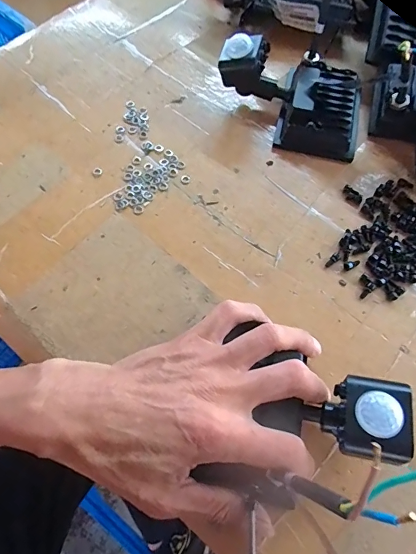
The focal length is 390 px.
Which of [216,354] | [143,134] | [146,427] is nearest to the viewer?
[146,427]

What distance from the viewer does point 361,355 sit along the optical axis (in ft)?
0.924

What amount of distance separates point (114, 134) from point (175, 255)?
14.3cm

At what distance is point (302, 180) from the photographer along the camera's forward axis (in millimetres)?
352

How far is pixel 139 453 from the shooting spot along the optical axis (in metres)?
0.201

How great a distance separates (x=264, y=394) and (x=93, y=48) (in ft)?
1.300

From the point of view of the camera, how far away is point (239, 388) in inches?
8.53

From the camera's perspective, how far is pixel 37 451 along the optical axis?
0.213m

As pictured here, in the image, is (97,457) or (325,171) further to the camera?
(325,171)

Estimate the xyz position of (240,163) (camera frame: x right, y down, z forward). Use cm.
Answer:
(3.0, -10.4, 35.9)

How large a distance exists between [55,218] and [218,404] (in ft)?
0.679

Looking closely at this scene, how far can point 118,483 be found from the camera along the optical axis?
0.205 m

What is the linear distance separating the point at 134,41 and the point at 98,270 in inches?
10.96

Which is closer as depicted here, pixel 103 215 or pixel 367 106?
pixel 103 215

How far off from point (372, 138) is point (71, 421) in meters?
0.351

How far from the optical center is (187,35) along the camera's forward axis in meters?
0.435

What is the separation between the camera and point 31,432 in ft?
0.697

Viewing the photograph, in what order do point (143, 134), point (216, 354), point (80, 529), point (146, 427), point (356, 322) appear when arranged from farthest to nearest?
1. point (80, 529)
2. point (143, 134)
3. point (356, 322)
4. point (216, 354)
5. point (146, 427)

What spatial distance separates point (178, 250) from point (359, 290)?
0.144 meters

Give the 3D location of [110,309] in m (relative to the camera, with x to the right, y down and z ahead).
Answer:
(-0.072, 0.024, 0.291)

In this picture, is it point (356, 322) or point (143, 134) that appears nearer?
point (356, 322)

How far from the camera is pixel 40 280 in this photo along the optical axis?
0.979ft

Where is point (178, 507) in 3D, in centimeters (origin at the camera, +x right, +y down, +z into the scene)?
(-1.6, 12.3, 21.1)
